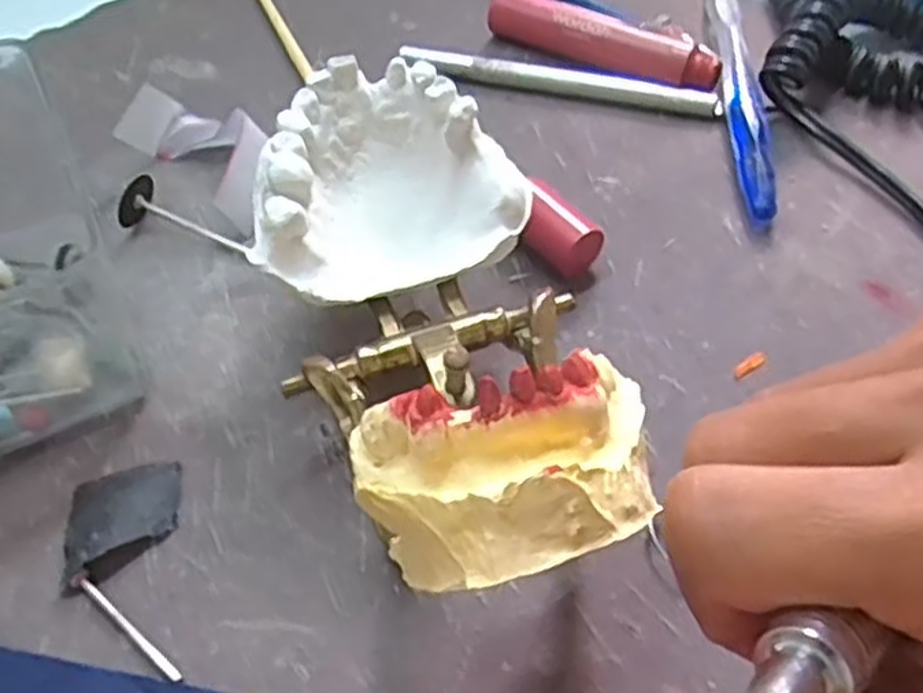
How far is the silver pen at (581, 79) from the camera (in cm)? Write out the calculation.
Opposite edges: (403, 57), (721, 106)
Physical size across the view ≈ 11.5 cm
Apparent size = √((721 − 403)² + (106 − 57)²) = 322 px
Focal length ≈ 900 px
Depth = focal length × physical size ÷ apparent size = 900 × 11.5 ÷ 322 = 32.1 cm
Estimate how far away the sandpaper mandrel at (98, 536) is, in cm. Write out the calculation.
Opposite edges: (172, 461), (174, 683)
Physical size across the view ≈ 5.5 cm
Apparent size = √((174 − 172)² + (683 − 461)²) = 222 px
Depth = focal length × physical size ÷ apparent size = 900 × 5.5 ÷ 222 = 22.3 cm
